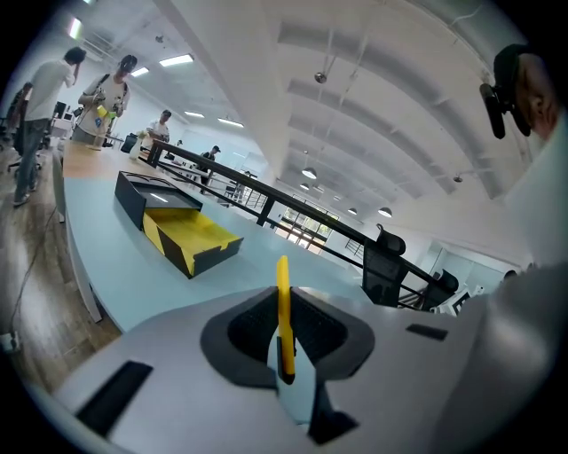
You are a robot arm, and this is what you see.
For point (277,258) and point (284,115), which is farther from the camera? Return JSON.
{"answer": "point (284,115)"}
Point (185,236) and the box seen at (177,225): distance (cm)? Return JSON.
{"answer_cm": 5.5}
